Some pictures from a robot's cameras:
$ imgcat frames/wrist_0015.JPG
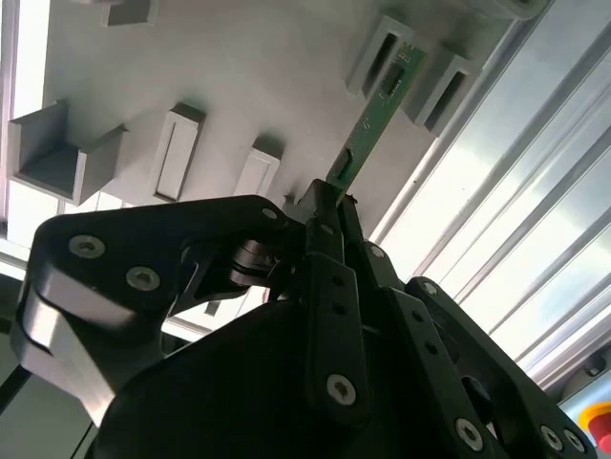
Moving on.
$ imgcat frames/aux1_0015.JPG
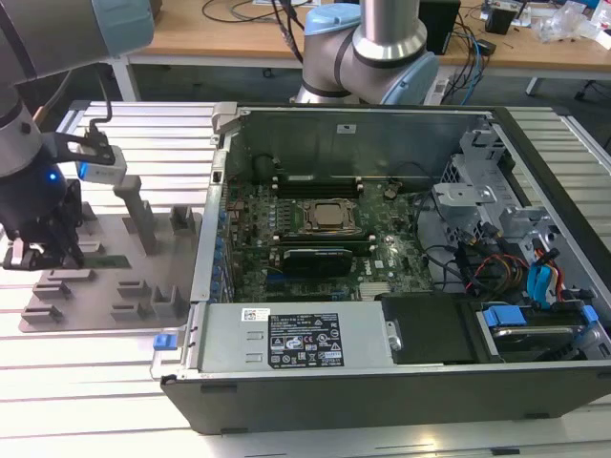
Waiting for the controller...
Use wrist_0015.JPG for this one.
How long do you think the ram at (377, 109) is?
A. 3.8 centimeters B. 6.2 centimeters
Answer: B
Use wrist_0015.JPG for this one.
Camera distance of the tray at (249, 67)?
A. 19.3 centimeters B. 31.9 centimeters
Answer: A
